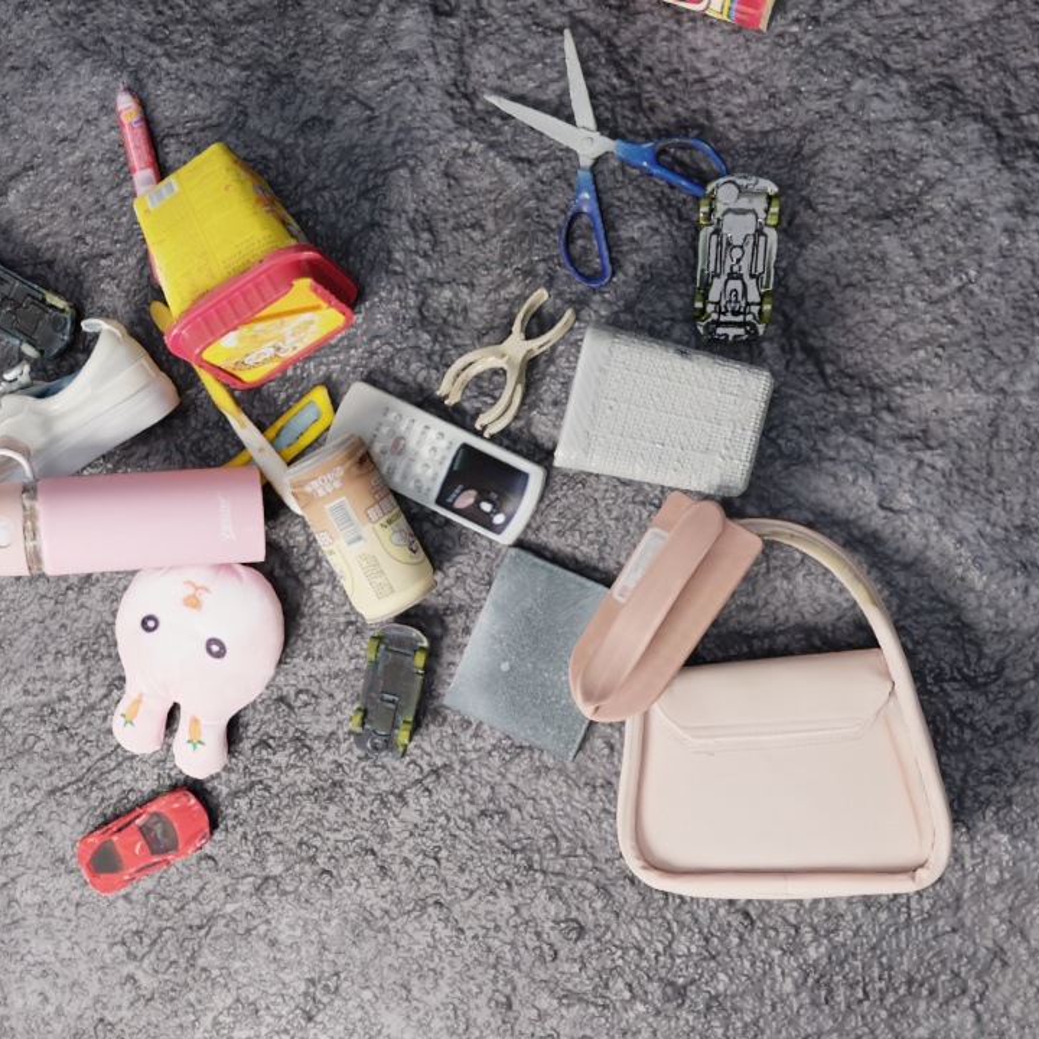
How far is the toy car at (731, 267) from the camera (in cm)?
82.7
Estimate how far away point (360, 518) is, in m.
0.847
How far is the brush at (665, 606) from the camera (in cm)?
78.9
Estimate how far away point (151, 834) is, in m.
0.940
